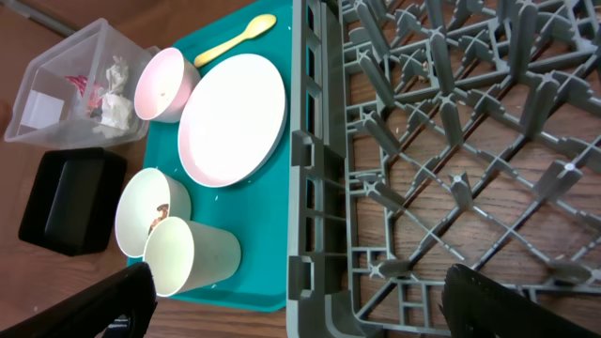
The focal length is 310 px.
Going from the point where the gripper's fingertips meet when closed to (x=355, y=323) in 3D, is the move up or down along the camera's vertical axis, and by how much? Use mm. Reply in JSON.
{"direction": "down", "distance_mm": 96}

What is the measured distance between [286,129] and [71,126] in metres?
0.389

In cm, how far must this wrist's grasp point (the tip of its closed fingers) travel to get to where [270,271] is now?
26.0

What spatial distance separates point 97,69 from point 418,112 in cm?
48.9

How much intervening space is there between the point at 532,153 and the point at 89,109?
1.902 feet

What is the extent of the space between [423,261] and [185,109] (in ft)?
1.223

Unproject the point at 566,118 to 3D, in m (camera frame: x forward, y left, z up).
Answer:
(0.235, -0.209, 0.038)

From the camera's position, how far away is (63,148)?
65.4 centimetres

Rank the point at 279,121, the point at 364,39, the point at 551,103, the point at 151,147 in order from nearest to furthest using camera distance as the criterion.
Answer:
the point at 551,103 < the point at 364,39 < the point at 279,121 < the point at 151,147

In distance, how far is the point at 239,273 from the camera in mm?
360

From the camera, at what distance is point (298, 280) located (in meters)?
0.221

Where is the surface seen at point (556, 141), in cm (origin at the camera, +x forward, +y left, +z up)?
(22.1, -19.0, 1.9)

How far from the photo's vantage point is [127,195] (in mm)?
442

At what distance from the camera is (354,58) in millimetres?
343

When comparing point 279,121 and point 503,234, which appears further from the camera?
point 279,121

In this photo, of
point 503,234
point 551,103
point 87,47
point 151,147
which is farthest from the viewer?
point 87,47

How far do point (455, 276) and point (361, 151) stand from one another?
234 mm

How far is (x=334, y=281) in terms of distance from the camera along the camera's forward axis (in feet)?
0.854

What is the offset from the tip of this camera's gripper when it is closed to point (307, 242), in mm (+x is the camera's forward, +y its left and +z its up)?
(155, -8, -27)

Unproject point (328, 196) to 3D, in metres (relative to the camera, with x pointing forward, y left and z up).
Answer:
(0.272, -0.027, -0.026)

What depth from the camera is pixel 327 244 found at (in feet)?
0.846

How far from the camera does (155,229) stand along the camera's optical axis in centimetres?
32.3

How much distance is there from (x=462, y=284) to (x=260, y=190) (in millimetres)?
305

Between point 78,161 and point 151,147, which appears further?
point 78,161

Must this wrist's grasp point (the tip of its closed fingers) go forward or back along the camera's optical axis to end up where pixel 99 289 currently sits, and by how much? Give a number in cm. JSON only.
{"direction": "back", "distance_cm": 2.2}

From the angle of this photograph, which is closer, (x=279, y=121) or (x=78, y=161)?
(x=279, y=121)

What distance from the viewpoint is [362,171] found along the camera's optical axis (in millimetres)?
300
